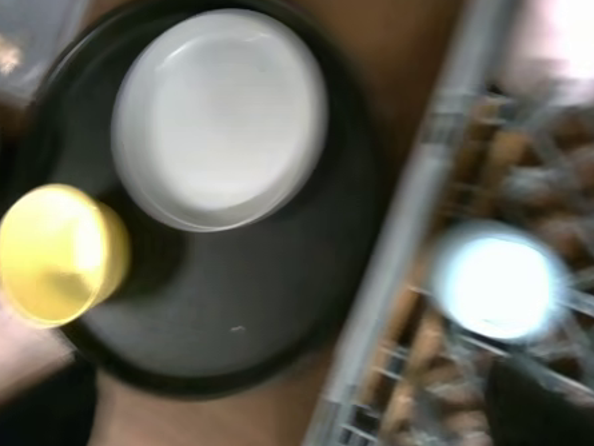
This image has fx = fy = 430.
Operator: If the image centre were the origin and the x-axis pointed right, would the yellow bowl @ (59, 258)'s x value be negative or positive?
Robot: negative
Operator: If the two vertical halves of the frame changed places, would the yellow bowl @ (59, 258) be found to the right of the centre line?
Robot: yes
